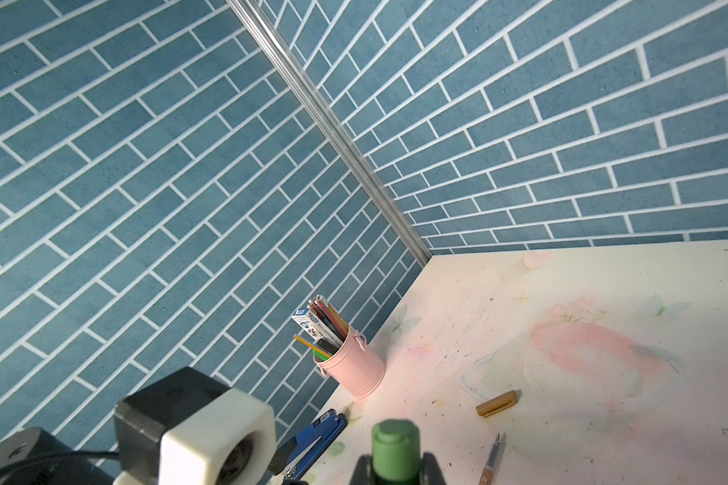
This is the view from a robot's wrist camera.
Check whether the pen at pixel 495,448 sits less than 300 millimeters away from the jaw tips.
no
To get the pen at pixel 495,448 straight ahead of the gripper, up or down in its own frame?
down
